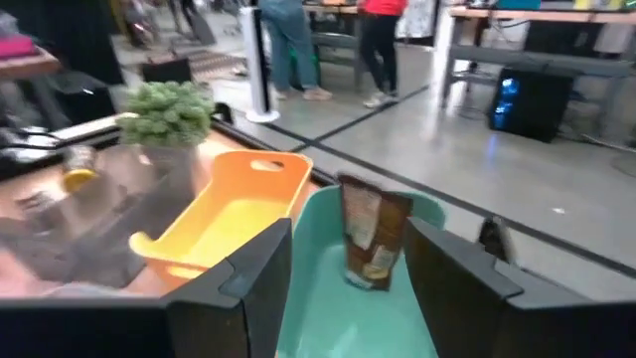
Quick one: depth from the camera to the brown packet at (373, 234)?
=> ~0.32 meters
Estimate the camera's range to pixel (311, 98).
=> ~3.53 meters
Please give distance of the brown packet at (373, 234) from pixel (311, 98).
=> ~3.35 meters
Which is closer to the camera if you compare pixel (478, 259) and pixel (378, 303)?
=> Pixel (478, 259)
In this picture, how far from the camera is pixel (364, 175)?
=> ~2.17 meters
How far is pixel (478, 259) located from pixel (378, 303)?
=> ~0.27 meters
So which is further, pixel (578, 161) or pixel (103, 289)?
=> Pixel (578, 161)
